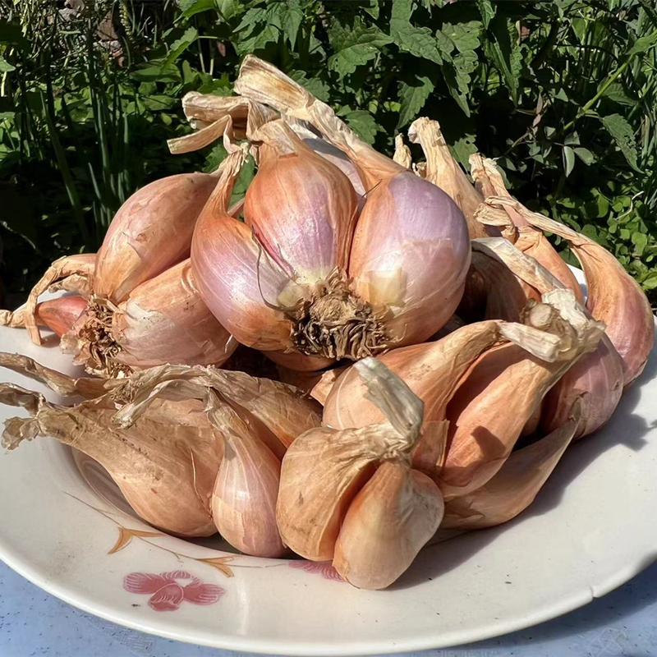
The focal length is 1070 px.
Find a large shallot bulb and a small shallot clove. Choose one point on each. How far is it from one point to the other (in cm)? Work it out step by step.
Large shallot bulb: pixel (381, 243), depth ~ 37.1 cm
Small shallot clove: pixel (362, 489), depth ~ 34.3 cm
Offset across the image ~ 8.1 cm
Depth offset = 37.1 - 34.3 = 2.8 cm
Total distance = sqrt(offset across the image**2 + depth offset**2) = sqrt(8.1**2 + 2.8**2) = 8.6 cm
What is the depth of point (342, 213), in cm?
38.3
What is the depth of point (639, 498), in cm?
37.7
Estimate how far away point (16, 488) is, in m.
0.389
